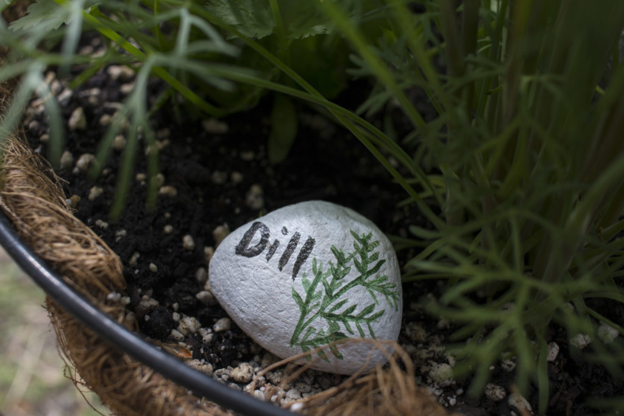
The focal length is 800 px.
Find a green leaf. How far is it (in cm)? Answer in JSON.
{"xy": [282, 128], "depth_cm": 36.5}
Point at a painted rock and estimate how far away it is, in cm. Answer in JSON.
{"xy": [311, 285], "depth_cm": 28.9}
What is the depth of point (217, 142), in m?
0.37
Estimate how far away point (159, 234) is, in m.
0.33
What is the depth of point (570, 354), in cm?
29.9
